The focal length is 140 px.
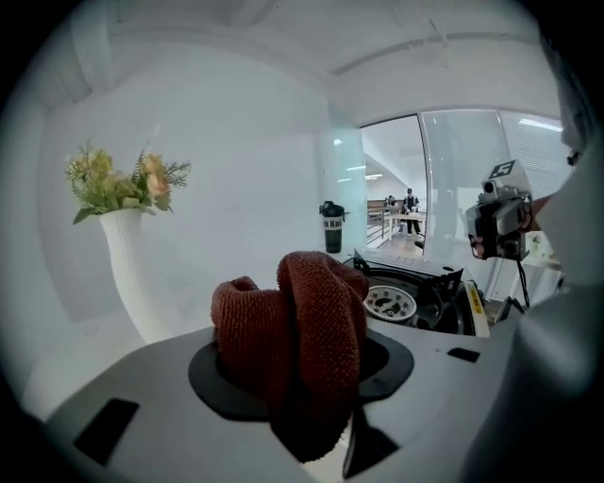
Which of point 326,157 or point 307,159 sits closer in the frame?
point 307,159

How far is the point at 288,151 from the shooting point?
1.017m

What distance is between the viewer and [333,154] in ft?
4.575

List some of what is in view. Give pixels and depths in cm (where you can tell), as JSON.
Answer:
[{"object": "bunched dark red cloth", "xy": [297, 325]}, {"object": "burner", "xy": [389, 303], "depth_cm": 16.1}]

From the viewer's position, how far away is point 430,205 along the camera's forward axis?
139.5cm

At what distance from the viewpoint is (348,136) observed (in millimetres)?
1536

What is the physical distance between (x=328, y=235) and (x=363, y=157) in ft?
6.296

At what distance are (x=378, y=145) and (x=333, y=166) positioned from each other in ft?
4.087

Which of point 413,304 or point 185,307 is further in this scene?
point 185,307

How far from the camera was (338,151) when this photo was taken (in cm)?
143.6

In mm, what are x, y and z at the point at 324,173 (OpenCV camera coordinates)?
(236, -712, 1332)

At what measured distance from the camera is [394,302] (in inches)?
6.30

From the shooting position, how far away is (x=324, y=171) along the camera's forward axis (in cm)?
132.8

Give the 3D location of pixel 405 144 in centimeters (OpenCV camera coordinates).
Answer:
(158.8, -151.1, 161.8)

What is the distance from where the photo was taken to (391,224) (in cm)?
308.8

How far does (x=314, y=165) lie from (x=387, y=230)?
2.717m

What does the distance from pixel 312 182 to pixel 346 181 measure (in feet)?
1.979
